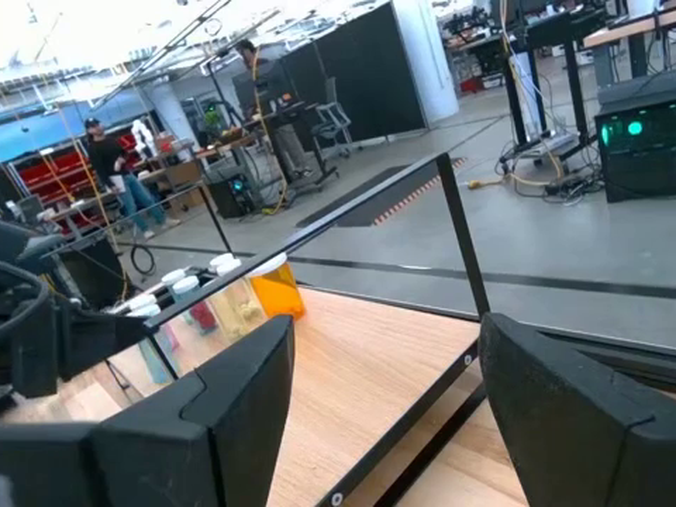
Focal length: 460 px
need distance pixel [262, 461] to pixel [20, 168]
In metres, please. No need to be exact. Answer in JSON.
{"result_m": 4.98}
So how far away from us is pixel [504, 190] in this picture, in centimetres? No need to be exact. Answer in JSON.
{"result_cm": 306}
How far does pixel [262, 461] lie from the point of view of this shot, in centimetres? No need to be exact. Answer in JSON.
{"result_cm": 8}
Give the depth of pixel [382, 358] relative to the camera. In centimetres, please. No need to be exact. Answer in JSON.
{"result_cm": 35}
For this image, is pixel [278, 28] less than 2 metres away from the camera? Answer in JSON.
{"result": false}
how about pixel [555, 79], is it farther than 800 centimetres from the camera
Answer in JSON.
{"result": false}
